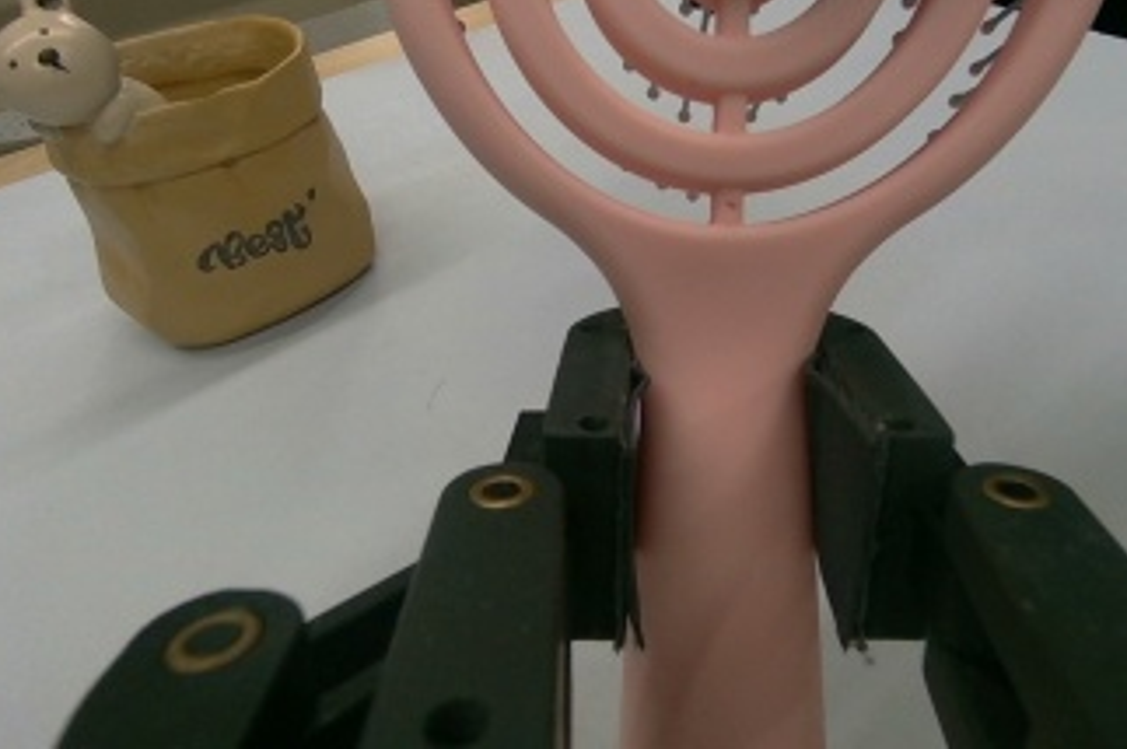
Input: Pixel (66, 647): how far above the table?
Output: 0.000 metres
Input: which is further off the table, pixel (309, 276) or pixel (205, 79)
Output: Pixel (205, 79)
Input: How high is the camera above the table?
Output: 0.159 metres
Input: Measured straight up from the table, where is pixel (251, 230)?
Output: 0.038 metres
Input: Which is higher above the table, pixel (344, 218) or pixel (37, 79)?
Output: Pixel (37, 79)
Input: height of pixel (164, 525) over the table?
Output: 0.000 metres
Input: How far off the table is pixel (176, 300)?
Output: 0.023 metres
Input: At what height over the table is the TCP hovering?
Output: 0.077 metres
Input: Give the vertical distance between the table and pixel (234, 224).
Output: 0.042 metres
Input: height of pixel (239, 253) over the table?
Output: 0.033 metres
